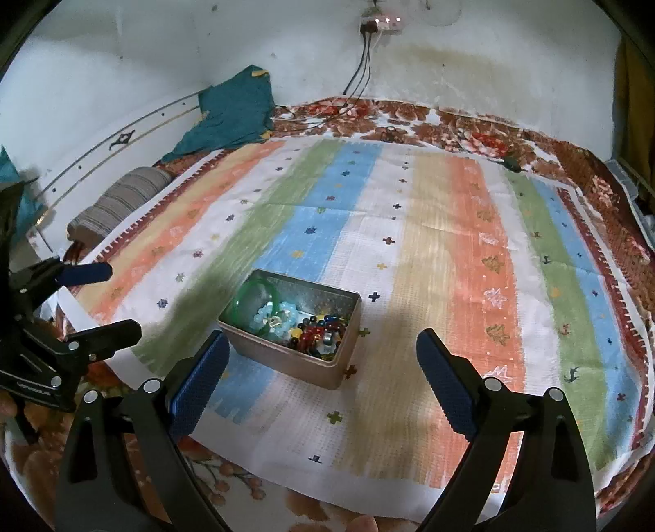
[request] Guess how far the spot at (340, 430) is from the lens. [inches]
[reply] 8.5 in
[request] At what distance from the camera does the spot at (430, 113) appear, in inches?
[reply] 30.9 in
[request] Tell me whether the spot at (360, 251) is closer to the camera than the spot at (323, 470).
[reply] No
[request] the camera and the spot at (350, 371) more than 5 in apart?
[reply] Yes
[request] Depth to the spot at (499, 278), please. [inches]
[reply] 13.4 in
[request] How far away does the spot at (227, 390) sit from the point where this was shot, in inches?
[reply] 9.8 in
